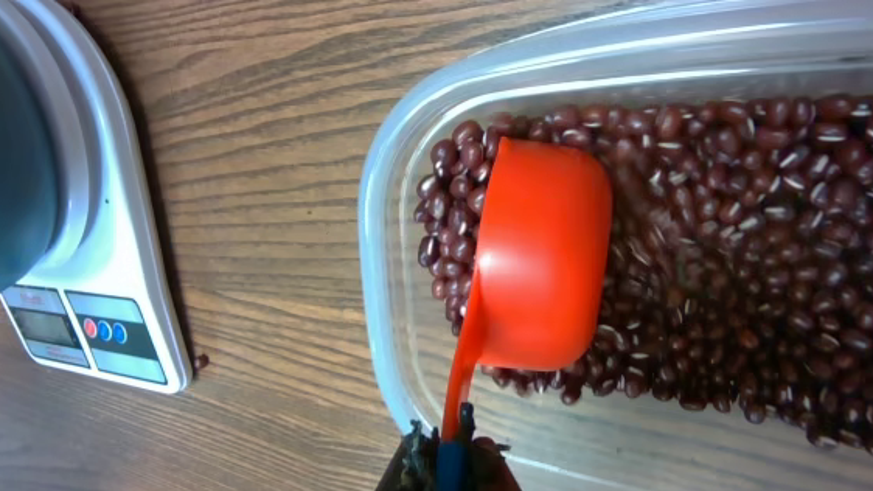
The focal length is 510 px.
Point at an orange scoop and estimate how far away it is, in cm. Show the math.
Location: (527, 328)
Opposite edges: (472, 287), (597, 312)
Size in pixels = √((597 - 472)² + (312 - 287)²) = 127 px
True size ≈ 3.3 cm
Distance from the camera = focal length · true size / size in pixels = 510 · 3.3 / 127 = 13.3 cm
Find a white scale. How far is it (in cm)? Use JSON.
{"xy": [89, 308], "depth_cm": 29.1}
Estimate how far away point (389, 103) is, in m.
0.20
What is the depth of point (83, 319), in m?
0.30
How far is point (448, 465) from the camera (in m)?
0.08
